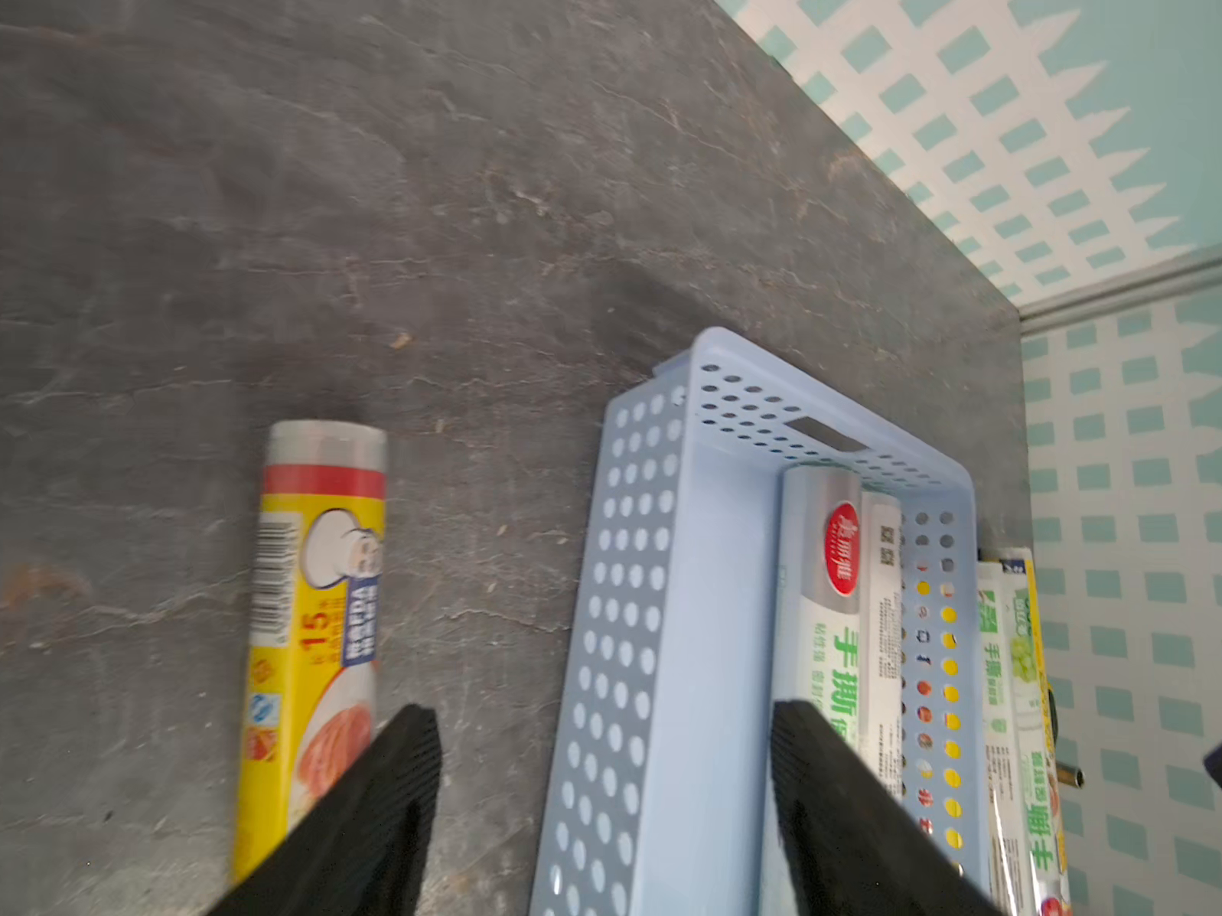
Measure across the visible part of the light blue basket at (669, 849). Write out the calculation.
Physical size: about 27.8 cm
Opposite edges: (759, 349), (759, 859)
Apparent size = 859 - 349 = 510 px
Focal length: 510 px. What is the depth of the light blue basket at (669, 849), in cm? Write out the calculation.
Distance from the camera = focal length * physical size / apparent size = 510 * 27.8 / 510 = 27.8 cm
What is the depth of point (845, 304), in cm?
44.2
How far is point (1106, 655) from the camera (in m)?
0.58
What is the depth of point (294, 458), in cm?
17.4
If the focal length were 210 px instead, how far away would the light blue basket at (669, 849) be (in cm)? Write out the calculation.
Distance from the camera = focal length * physical size / apparent size = 210 * 27.8 / 510 = 11.4 cm
